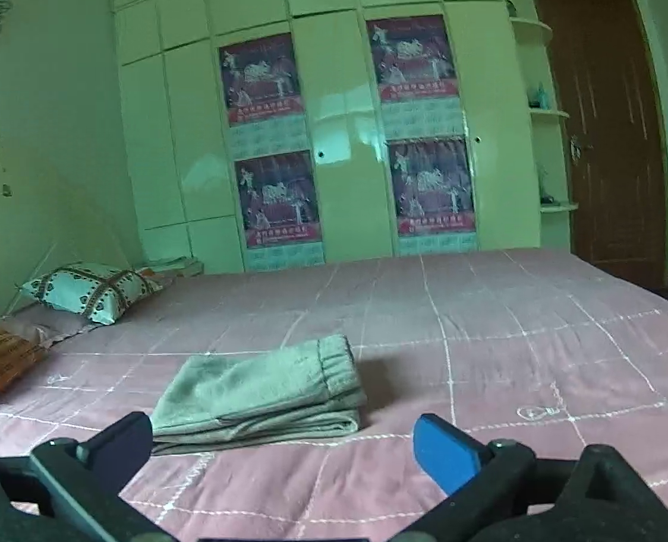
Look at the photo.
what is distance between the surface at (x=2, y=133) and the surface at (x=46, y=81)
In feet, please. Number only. 1.3
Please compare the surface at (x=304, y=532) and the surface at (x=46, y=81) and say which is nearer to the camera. surface at (x=304, y=532)
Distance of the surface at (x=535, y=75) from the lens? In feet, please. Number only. 7.5
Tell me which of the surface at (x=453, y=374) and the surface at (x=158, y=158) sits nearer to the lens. surface at (x=453, y=374)
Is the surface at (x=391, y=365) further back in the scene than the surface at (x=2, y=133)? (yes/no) no
